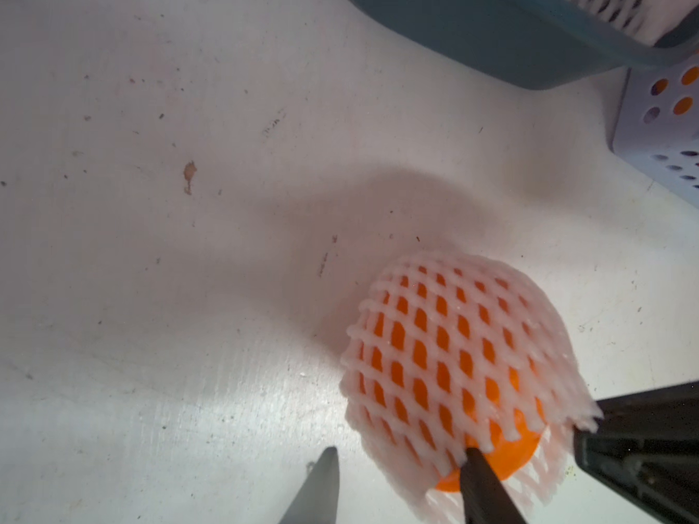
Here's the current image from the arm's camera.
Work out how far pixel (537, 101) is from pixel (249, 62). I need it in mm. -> around 138 mm
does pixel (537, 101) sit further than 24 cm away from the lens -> no
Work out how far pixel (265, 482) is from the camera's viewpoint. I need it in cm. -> around 15.0 cm
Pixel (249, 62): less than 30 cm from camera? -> yes
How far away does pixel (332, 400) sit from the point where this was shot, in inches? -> around 6.1 in
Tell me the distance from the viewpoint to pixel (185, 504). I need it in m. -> around 0.142 m
